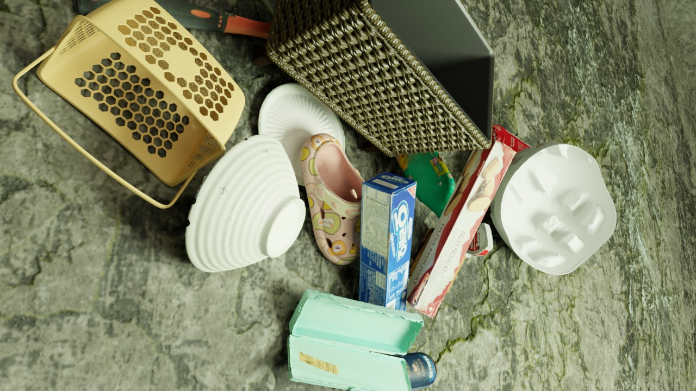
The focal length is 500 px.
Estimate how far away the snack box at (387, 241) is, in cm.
70.7
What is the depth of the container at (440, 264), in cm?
85.7
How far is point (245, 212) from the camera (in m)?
0.542
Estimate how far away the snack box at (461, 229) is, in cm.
75.2
